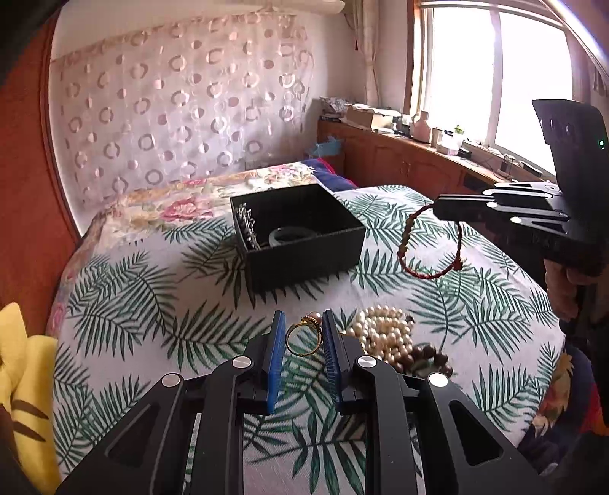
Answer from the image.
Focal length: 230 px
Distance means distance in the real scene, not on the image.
Please give distance of the spot at 214,146 from the spot at 290,134.
71 centimetres.
what is distance of the spot at 121,216 to the camera
90 centimetres.
Which of the spot at 370,296 and the spot at 394,163 is at the front, depth-wise?
The spot at 370,296.
Which is more close to camera, the spot at 290,134 or the spot at 165,107?
The spot at 165,107.
